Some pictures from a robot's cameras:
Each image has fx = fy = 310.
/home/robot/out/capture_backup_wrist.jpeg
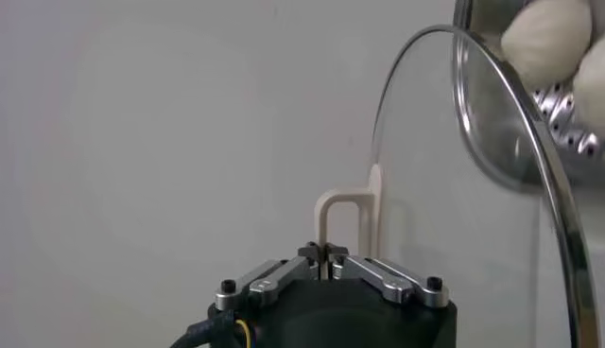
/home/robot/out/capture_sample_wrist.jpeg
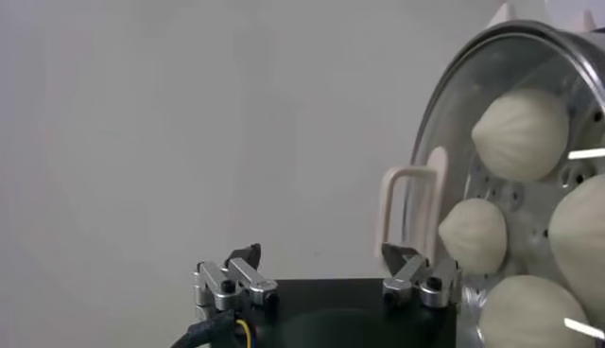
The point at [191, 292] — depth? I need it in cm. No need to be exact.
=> 55
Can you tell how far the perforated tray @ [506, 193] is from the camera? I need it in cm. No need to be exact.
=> 31
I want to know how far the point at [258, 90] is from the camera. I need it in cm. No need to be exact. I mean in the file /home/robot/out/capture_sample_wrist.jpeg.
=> 57
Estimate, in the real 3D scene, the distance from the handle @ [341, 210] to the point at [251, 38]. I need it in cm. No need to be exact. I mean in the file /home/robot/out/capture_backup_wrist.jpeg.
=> 33
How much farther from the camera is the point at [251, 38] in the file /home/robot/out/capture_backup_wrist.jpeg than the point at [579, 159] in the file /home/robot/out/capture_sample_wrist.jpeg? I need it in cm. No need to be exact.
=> 29
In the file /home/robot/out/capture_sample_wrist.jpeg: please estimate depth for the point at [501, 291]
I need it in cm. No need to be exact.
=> 24
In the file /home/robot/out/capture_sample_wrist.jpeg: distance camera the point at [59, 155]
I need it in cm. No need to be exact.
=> 54
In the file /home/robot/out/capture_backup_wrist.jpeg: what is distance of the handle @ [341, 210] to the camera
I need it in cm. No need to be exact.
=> 54
